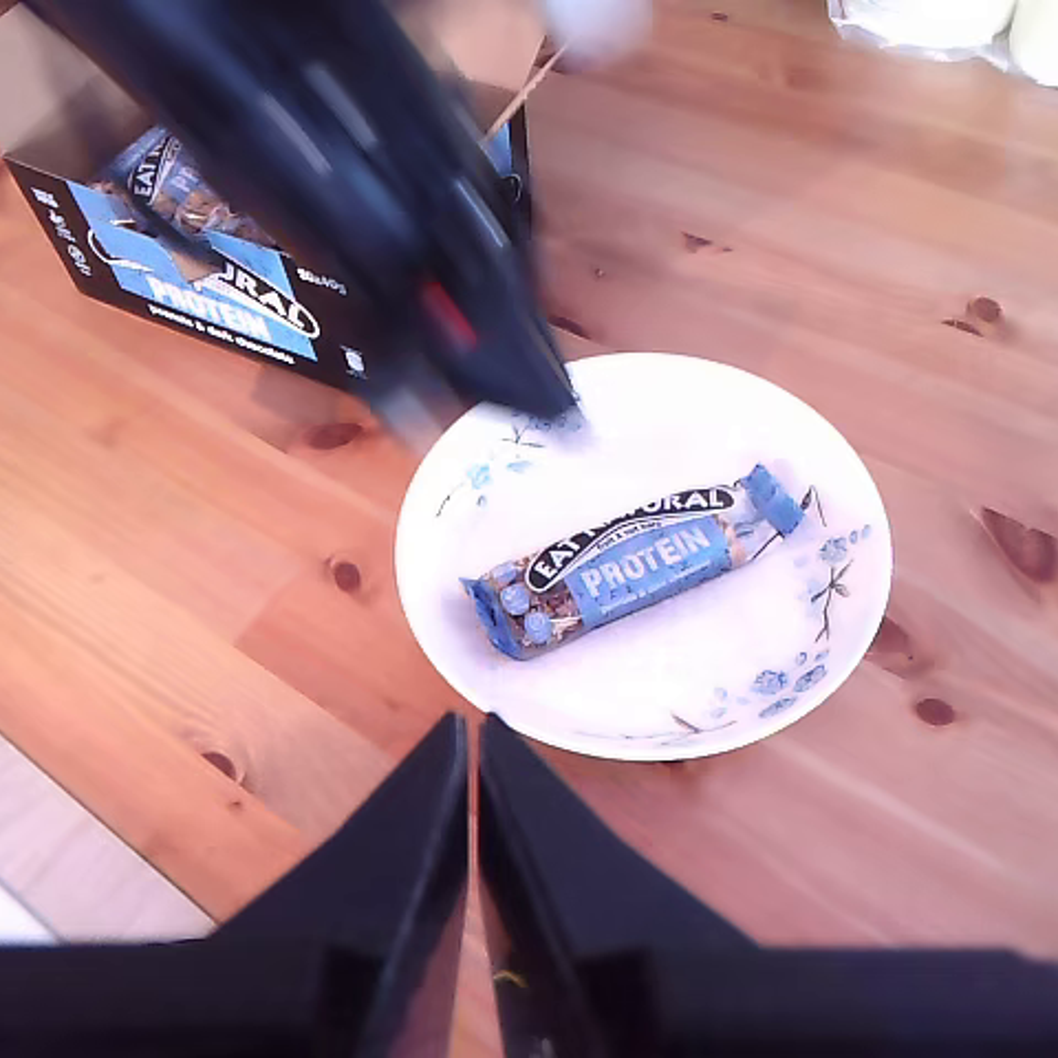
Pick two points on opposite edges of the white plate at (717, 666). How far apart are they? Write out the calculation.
True span ≈ 19.2 cm
Edges: (431, 660), (861, 460)
Apparent span = √((861 − 431)² + (660 − 460)²) = 474 px
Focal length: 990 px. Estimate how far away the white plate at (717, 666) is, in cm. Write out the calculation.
Depth = focal length × true span / apparent span = 990 × 19.2 / 474 = 40.1 cm
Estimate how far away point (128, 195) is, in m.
0.52
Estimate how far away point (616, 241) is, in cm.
55.1
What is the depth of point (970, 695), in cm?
38.4
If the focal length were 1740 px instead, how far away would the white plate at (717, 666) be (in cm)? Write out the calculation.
Depth = focal length × true span / apparent span = 1740 × 19.2 / 474 = 70.5 cm
